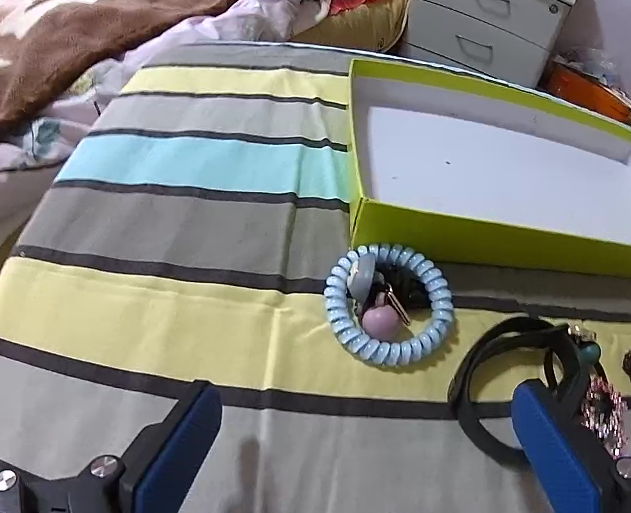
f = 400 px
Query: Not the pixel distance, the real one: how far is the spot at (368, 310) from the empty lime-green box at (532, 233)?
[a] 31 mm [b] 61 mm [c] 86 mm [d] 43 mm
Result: [c] 86 mm
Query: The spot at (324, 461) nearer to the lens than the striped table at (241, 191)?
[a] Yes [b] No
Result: [a] Yes
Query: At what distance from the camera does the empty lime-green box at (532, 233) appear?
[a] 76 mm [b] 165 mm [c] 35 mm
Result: [b] 165 mm
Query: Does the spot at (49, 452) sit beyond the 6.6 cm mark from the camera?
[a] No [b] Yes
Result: [b] Yes
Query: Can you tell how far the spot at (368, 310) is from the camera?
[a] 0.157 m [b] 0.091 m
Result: [a] 0.157 m
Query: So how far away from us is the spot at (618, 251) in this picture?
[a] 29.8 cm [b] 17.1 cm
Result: [b] 17.1 cm
